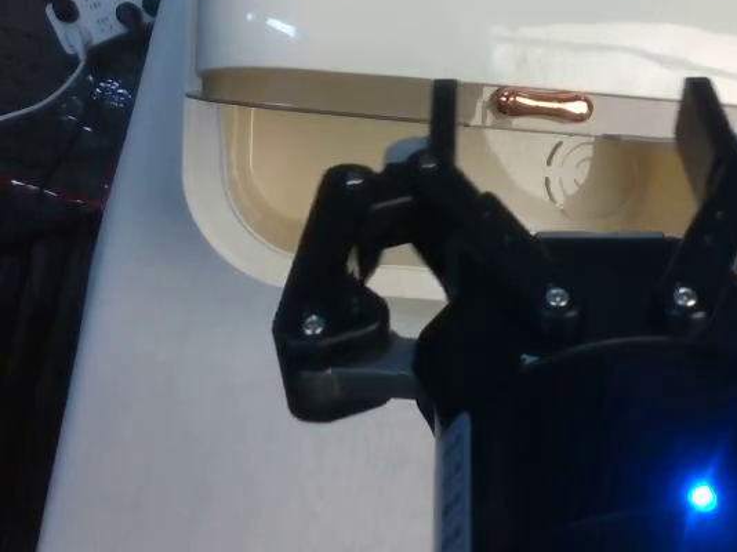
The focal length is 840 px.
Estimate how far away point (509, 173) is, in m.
0.642
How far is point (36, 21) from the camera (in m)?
1.349
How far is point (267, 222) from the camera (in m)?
0.567
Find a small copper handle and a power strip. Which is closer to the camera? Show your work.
Small copper handle: at (514, 102), depth ≈ 38.2 cm
Power strip: at (100, 0), depth ≈ 133.0 cm
Compare the depths: 38.2 < 133.0
Closer: small copper handle
